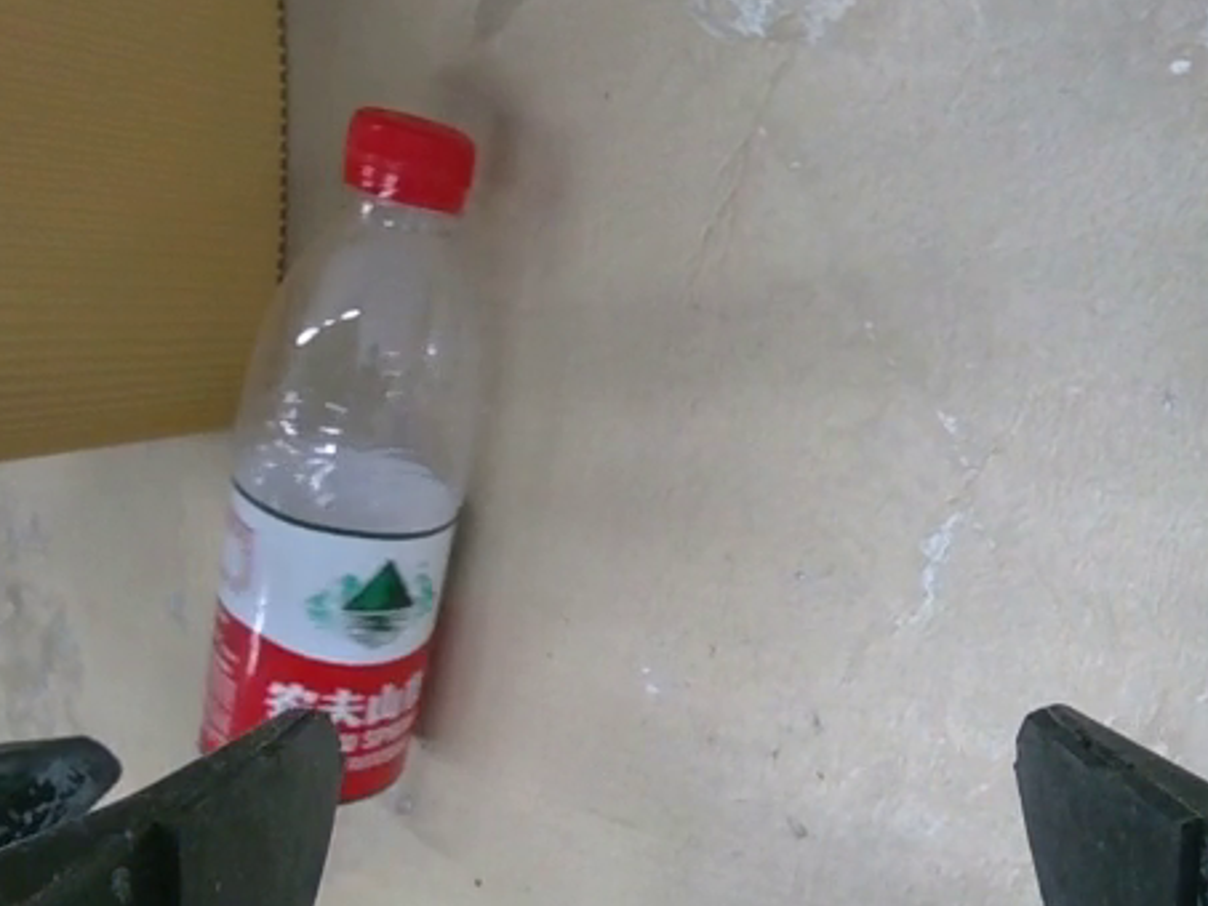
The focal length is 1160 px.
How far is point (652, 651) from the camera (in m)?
0.312
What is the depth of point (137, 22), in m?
0.312
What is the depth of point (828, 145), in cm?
25.4
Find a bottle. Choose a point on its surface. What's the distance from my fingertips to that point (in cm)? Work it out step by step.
Where the fingertips would meet: pixel (676, 730), depth ≈ 15.0 cm
Bottle: pixel (356, 430), depth ≈ 30.1 cm
Ahead = object depth − fingertip depth = 30.1 − 15.0 = 15.1 cm
Right of the fingertips ≈ -8.5 cm
Down from the fingertips ≈ -6.2 cm
Total distance = √(ahead² + right² + down²) = √(15.1² + (-8.5)² + (-6.2)²) = 18.4 cm
